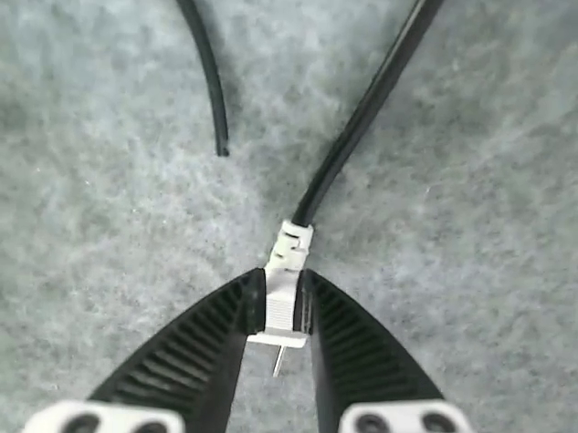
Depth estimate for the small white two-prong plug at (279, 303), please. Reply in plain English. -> By my estimate, the small white two-prong plug at (279, 303) is 13.0 cm from the camera.
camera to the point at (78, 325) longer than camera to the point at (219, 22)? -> yes
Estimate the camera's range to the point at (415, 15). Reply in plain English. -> The range from the camera to the point at (415, 15) is 10.2 cm.
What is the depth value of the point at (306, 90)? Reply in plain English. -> Looking through the camera, the point at (306, 90) is about 11.2 cm away.
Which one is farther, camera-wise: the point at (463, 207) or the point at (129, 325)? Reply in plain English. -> Measured from the camera, the farther of the point at (463, 207) and the point at (129, 325) is the point at (129, 325).
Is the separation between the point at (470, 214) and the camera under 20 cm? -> yes
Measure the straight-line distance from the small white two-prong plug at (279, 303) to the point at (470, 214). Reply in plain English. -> The Euclidean distance from the small white two-prong plug at (279, 303) to the point at (470, 214) measures 6.4 cm.
